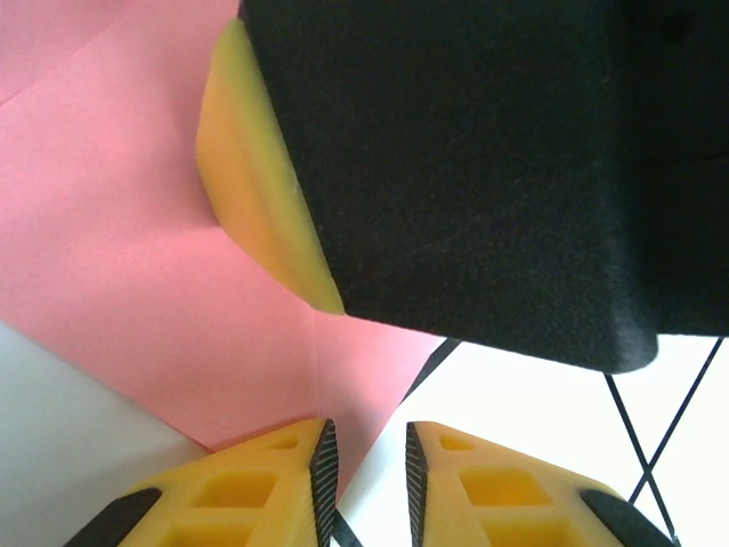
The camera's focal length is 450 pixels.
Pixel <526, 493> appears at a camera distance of 6.8 cm.
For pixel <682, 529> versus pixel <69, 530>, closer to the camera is pixel <69, 530>.
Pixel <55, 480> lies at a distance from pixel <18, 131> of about 5.5 cm.
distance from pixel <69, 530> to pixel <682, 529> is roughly 21.7 cm
